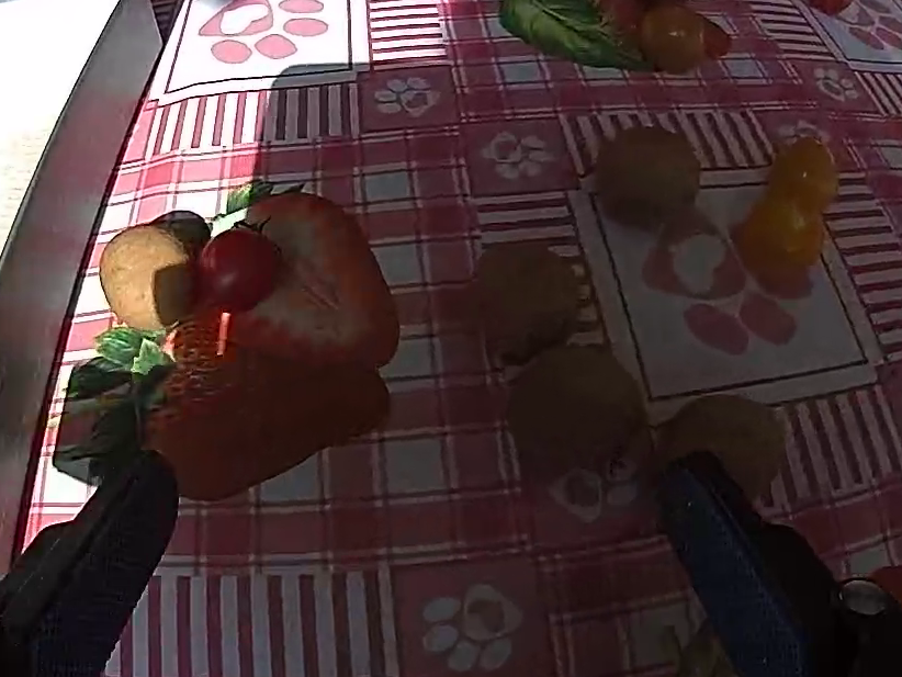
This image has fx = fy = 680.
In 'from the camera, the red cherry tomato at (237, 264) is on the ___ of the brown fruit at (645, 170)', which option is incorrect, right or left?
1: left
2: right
2
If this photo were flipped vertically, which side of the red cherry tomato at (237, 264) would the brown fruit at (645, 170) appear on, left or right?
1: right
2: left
1
